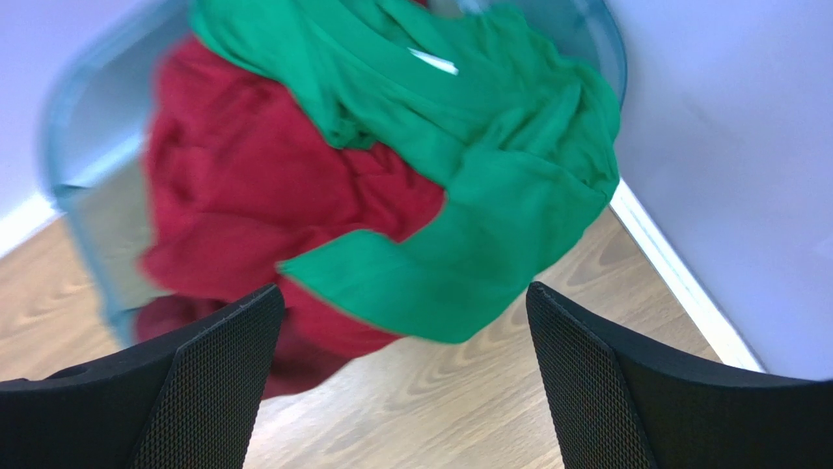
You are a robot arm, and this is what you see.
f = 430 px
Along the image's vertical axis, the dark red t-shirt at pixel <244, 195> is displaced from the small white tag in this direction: down.
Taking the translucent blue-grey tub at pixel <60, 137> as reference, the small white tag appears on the right side in the photo.
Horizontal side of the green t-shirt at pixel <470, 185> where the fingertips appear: left
